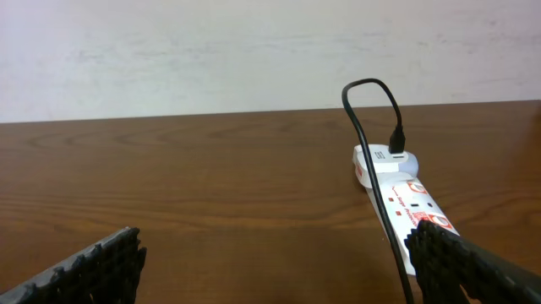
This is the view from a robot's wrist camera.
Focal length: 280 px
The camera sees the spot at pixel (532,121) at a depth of 502 millimeters.
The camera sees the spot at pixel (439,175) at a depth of 384 millimeters.
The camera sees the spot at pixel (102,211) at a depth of 367 millimeters.
